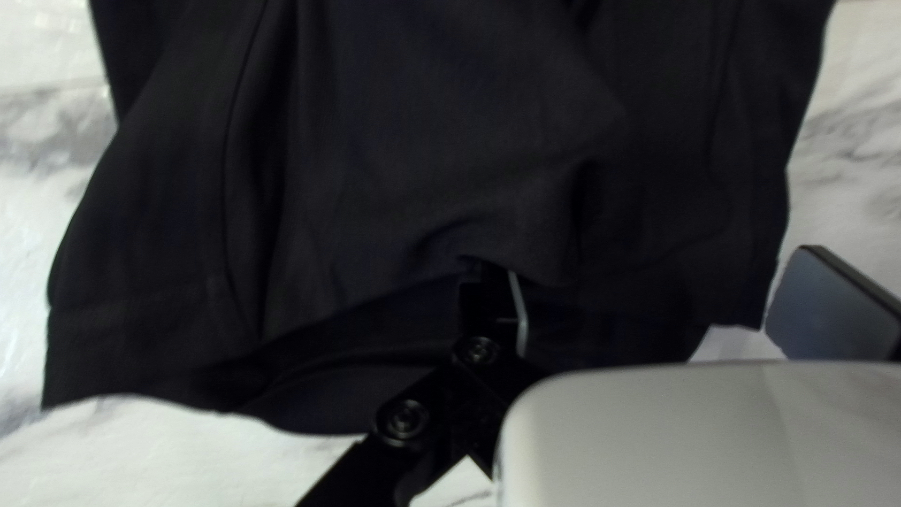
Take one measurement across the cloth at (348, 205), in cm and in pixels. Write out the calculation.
Real size ~ 25.9 cm
Opposite edges: (79, 205), (786, 205)
Apparent size = 786 - 79 = 707 px
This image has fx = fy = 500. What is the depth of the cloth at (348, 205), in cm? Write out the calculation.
Distance = focal length * real size / apparent size = 500 * 25.9 / 707 = 18.3 cm
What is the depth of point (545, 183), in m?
0.16
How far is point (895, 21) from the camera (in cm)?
18.5
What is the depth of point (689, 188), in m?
0.19
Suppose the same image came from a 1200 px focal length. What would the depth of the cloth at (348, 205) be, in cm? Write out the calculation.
Distance = focal length * real size / apparent size = 1200 * 25.9 / 707 = 44.0 cm
